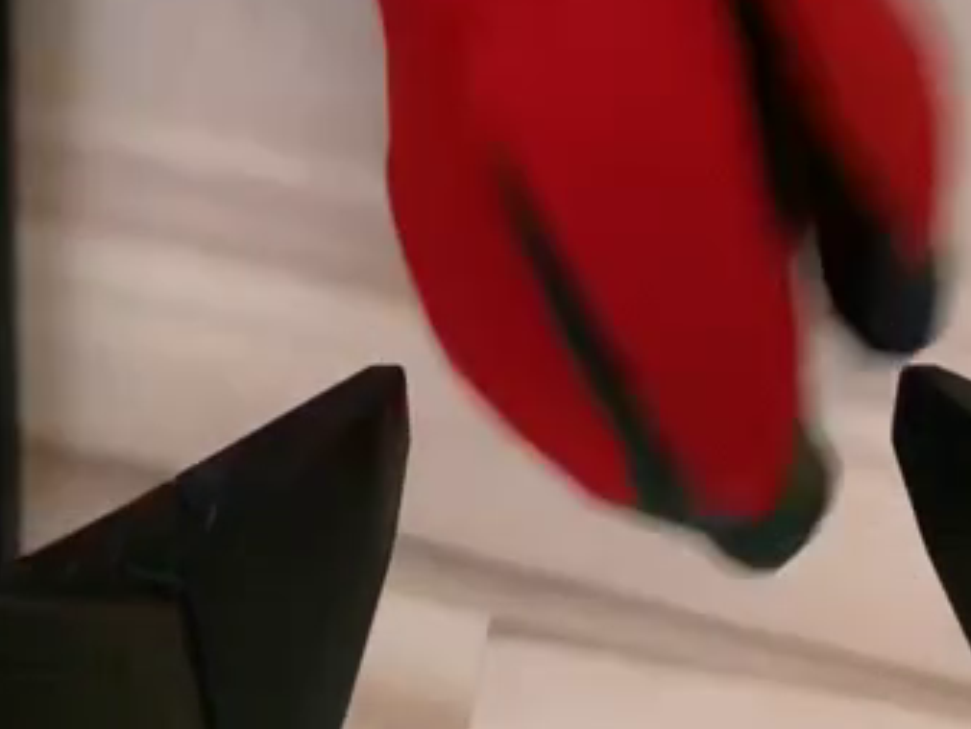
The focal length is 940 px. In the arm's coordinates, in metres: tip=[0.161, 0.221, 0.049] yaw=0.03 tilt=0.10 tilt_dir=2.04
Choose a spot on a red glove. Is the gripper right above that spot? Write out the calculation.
Red glove: at (661, 82)
Going straight down, the gripper lands at: (661, 415)
Gap right in the picture ≈ -0.001 m
Gap up in the picture ≈ 0.039 m
Picture right, in the arm's axes = (cos(yaw), sin(yaw)) = (cos(0.03), sin(0.03)) = (1.000, 0.030)
Picture up, in the arm's axes = (-sin(yaw), cos(yaw)) = (-0.030, 1.000)
Move = gap right × picture right + gap up × picture up = -0.001 × (1.000, 0.030) + 0.039 × (-0.030, 1.000) = (-0.002, 0.039) m
Goal = tip + move = (0.161, 0.221) + (-0.002, 0.039) = (0.159, 0.260) m
Length of the move = √((-0.002)² + 0.039²) = 0.039 m
Lined up (within 0.02 m)? 0.039 ≥ 0.02, so no
